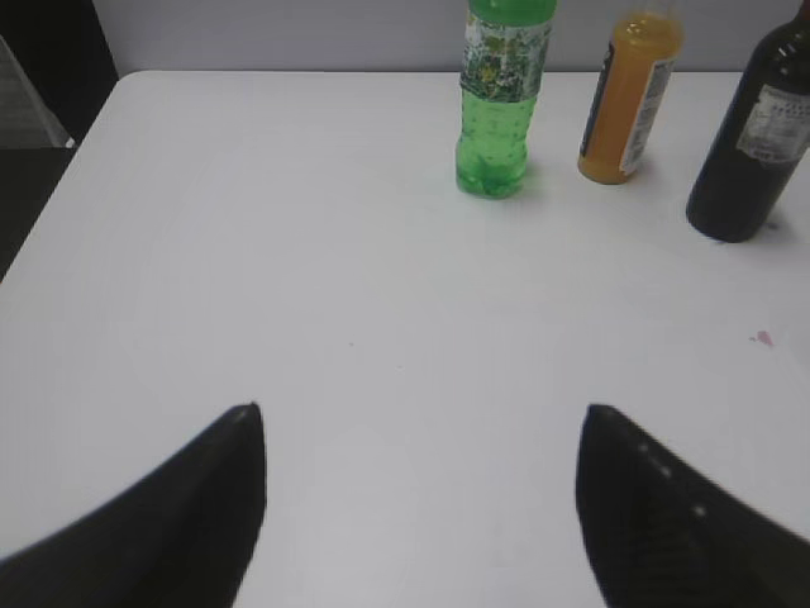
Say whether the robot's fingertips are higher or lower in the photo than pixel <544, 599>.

In the photo, the robot's fingertips appear higher than pixel <544, 599>.

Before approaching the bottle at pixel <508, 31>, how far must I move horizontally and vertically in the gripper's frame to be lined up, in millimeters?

It's 65 mm right and 86 mm up.

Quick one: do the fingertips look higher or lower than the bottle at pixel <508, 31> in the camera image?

In the camera image, the fingertips appear lower than the bottle at pixel <508, 31>.

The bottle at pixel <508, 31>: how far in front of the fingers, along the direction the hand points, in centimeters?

Around 36.4 cm to go.

